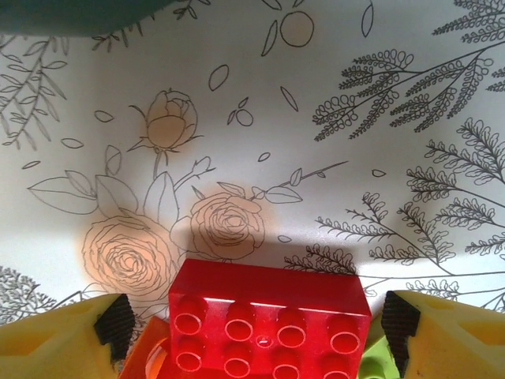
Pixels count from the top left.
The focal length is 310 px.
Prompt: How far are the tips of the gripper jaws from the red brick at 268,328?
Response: 0.4 in

